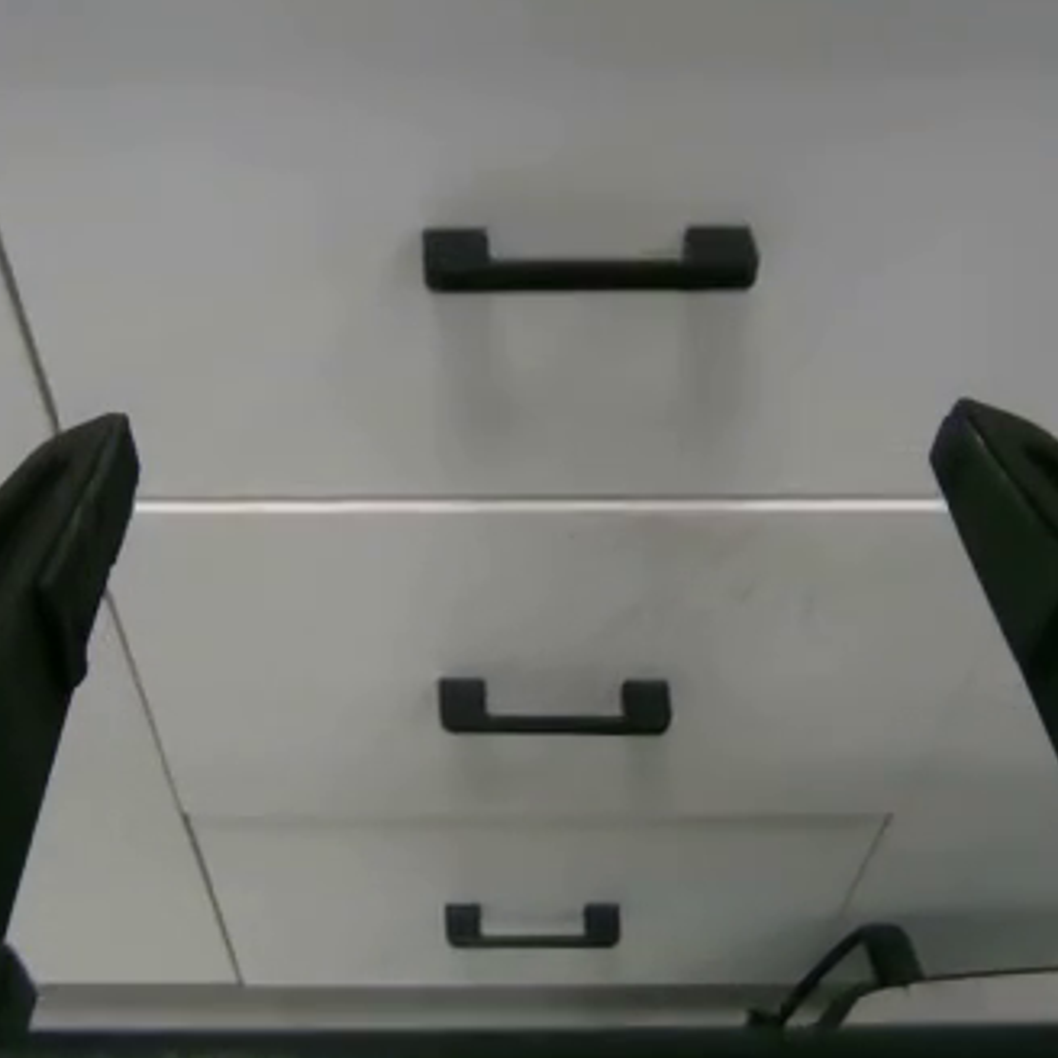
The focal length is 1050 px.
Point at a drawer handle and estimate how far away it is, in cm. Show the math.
Pixel: (717, 249)
Edges: (424, 261), (756, 257)
Size in the image = sqrt((756 - 424)**2 + (261 - 257)**2) = 332 px
Real size ~ 9.2 cm
Distance from the camera = focal length * real size / size in the image = 1050 * 9.2 / 332 = 29.1 cm
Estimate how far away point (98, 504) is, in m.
0.11
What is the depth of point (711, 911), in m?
0.55
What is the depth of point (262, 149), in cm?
27.8
